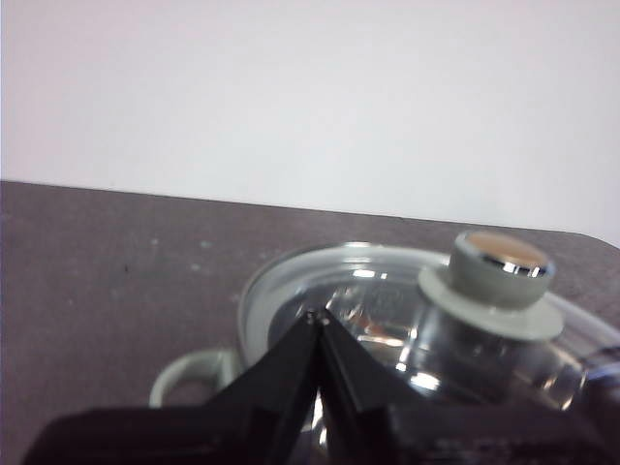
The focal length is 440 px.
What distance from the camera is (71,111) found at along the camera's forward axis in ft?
2.158

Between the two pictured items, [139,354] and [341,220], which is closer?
[139,354]

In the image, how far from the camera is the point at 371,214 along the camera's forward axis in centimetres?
90.0

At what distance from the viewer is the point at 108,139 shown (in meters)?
0.688

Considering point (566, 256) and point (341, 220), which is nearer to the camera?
point (341, 220)

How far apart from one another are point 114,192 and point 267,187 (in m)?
0.254

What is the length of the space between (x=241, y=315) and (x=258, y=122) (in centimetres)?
57.3

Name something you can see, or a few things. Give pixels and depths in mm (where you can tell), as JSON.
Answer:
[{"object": "knob", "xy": [501, 272], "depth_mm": 201}, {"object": "lid", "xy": [387, 321]}]

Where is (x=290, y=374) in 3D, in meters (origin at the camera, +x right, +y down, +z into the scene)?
(-0.006, 0.029, 0.090)

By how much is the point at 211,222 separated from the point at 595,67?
2.686 feet

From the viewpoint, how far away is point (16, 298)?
41.2cm

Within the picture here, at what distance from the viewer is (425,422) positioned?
5.5cm

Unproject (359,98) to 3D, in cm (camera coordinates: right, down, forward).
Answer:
(7.6, -24.0, 78.2)

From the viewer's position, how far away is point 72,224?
1.884ft

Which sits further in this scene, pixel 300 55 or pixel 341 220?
pixel 341 220

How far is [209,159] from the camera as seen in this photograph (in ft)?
2.458

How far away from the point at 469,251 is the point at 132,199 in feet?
2.017

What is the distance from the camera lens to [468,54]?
2.641ft
